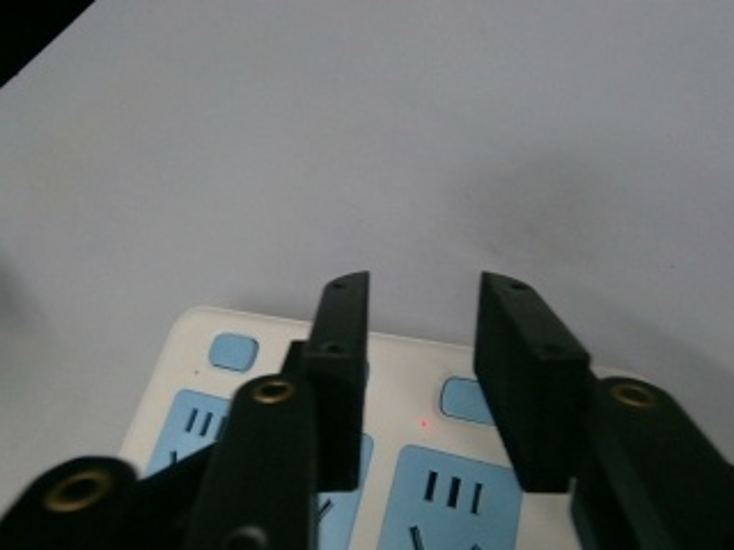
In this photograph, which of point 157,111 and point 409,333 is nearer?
point 409,333

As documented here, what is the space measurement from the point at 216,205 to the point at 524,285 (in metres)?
0.19

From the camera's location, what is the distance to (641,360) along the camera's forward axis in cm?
15.7

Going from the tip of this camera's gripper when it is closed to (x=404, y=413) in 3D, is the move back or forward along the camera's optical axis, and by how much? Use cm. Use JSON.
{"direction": "forward", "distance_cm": 3.2}

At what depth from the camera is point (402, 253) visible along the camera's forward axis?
0.20m

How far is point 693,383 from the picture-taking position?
148mm

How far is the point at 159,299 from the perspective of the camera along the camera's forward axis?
0.24 m

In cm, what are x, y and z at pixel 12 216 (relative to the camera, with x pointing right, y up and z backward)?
(-22.2, 3.7, -31.3)

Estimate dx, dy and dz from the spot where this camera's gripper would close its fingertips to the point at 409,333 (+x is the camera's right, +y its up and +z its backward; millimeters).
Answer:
(6, -16, -75)

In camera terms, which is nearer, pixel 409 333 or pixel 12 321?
pixel 409 333

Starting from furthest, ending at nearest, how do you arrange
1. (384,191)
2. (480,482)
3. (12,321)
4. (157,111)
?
1. (157,111)
2. (12,321)
3. (384,191)
4. (480,482)

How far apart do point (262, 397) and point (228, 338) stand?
0.11 metres

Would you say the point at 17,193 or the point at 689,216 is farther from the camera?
the point at 17,193

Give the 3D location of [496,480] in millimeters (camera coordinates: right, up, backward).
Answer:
(34, -53, -129)

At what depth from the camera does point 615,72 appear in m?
0.21

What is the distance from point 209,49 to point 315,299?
0.679 feet

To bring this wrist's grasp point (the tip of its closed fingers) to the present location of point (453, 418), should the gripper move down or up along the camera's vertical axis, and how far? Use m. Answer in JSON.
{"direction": "down", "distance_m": 0.034}

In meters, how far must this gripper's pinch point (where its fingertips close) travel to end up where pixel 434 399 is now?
0.04

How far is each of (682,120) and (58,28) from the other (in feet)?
1.52

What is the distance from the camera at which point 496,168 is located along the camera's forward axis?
0.21 metres

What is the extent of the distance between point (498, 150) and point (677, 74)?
0.245 feet

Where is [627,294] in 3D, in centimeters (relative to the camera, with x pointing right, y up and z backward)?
(8.7, -0.7, -16.6)

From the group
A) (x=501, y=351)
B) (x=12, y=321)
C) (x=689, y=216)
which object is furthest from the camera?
(x=12, y=321)

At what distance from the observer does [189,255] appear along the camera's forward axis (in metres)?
0.24

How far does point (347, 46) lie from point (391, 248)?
134 mm

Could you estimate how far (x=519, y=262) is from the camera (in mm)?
184

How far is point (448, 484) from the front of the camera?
0.434 feet
